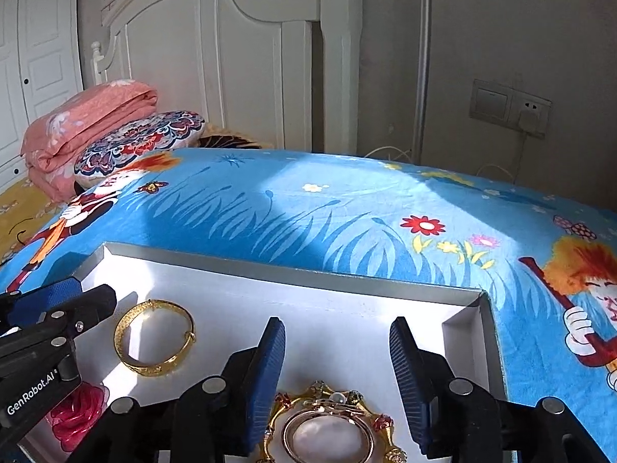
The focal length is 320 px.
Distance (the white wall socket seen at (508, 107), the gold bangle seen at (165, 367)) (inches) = 28
